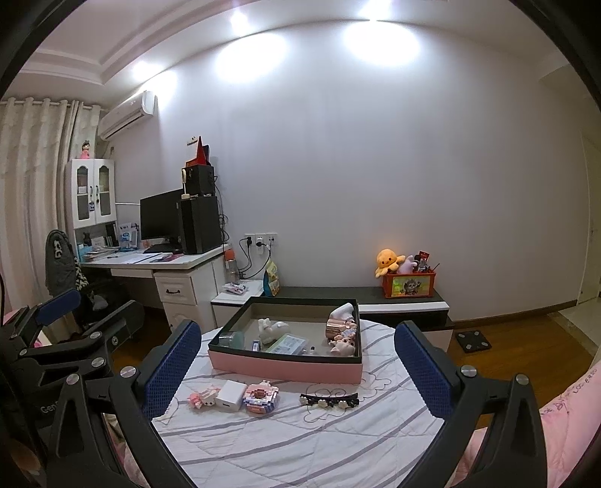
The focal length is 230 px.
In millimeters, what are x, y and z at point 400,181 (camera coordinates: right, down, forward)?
(672, -485, 1329)

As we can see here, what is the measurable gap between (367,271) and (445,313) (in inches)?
23.49

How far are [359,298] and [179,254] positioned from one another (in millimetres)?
1200

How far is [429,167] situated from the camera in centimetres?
126.0

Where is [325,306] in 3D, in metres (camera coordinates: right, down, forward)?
(0.073, 0.121, 0.555)

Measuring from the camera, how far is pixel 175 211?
1528 mm

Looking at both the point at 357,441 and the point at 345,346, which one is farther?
the point at 345,346

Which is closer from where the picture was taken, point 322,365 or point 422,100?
point 322,365

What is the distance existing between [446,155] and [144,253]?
2.335 m

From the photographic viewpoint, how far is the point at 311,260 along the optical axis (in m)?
1.567

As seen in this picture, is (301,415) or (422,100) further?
(422,100)

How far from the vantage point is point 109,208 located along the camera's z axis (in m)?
1.808

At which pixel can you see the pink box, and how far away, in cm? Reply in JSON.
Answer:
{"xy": [285, 369], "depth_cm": 35.5}

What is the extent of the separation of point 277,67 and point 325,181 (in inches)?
38.94

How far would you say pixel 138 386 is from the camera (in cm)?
5.6

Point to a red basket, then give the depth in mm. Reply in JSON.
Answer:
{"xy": [409, 285], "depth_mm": 1265}

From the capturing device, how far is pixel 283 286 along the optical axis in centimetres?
165.0

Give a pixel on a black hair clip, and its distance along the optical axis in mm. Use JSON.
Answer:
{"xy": [328, 399], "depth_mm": 298}

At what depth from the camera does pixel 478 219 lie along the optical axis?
4.089 feet

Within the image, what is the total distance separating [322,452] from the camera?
21.2 cm
